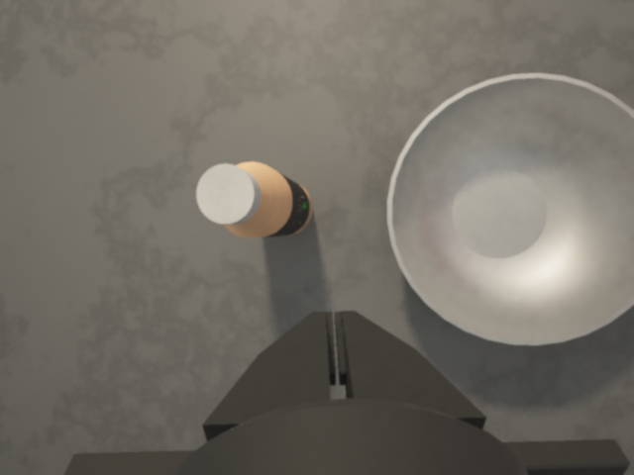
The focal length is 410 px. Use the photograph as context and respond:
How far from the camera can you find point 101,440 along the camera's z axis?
1.216 ft

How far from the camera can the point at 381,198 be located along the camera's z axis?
0.33 meters

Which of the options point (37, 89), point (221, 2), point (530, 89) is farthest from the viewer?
point (37, 89)

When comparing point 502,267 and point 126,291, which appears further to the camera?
point 126,291

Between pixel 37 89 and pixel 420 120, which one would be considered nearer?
pixel 420 120

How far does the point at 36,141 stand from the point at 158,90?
0.13m

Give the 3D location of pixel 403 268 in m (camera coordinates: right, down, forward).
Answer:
(0.057, 0.021, 0.272)

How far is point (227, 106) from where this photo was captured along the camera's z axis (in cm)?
34.8

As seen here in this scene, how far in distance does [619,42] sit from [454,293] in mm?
225

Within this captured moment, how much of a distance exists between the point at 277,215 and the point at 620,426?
1.001 ft

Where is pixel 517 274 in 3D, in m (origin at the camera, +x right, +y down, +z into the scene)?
(0.153, 0.028, 0.312)

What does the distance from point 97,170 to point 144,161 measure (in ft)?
0.15

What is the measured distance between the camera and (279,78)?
34.1cm

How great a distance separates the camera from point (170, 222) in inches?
14.07

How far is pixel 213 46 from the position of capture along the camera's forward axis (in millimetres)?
349

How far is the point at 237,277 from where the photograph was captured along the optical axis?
1.148ft

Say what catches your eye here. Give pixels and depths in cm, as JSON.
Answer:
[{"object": "bowl", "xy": [519, 209], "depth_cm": 31.3}, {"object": "bottle", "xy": [255, 200], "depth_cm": 20.5}]

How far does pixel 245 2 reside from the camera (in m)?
0.34
